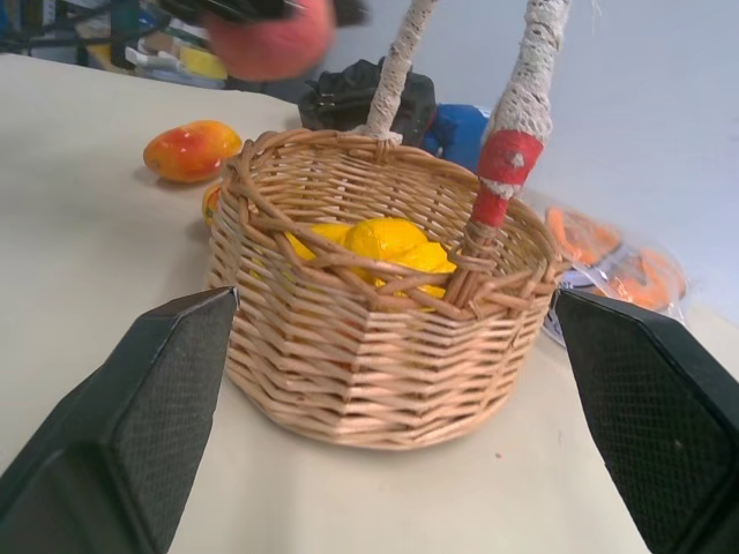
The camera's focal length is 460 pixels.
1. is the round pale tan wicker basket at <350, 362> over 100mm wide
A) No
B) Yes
B
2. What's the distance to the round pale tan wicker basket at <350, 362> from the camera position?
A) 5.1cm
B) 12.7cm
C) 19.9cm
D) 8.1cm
C
